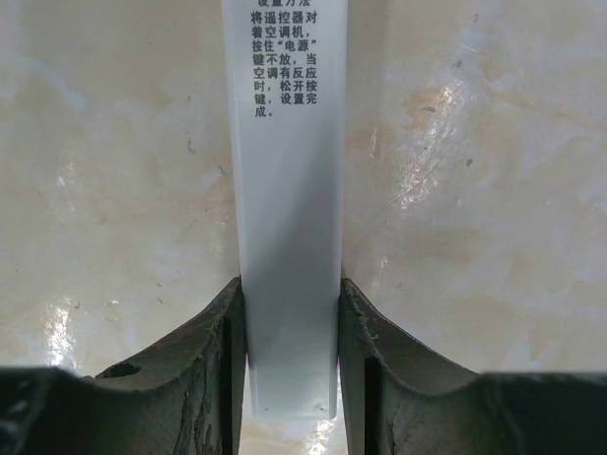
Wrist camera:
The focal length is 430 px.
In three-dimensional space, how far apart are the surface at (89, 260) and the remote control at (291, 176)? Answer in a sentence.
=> A string stretched from the surface at (89, 260) to the remote control at (291, 176) would measure 8.3 centimetres.
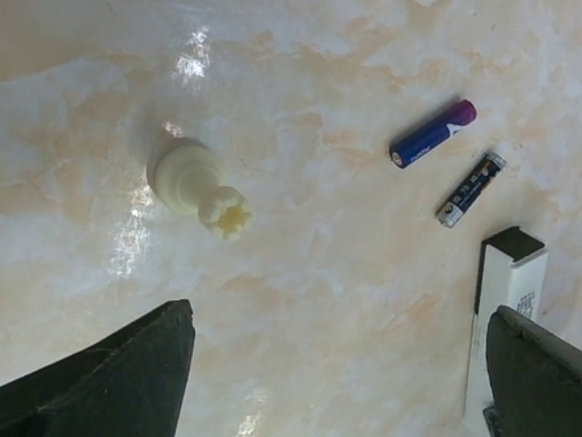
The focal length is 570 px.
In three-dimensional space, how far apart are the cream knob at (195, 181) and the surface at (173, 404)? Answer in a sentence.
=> A string stretched from the cream knob at (195, 181) to the surface at (173, 404) would measure 7.7 centimetres.
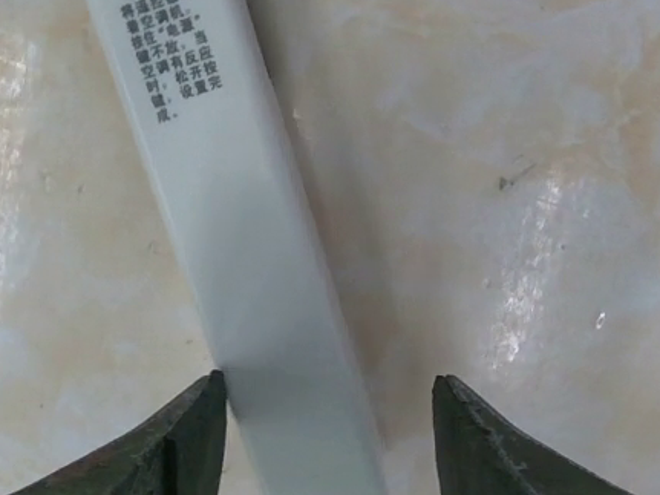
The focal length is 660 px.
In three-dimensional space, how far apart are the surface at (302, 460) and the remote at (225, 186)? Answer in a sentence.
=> A string stretched from the surface at (302, 460) to the remote at (225, 186) would measure 6.3 centimetres.
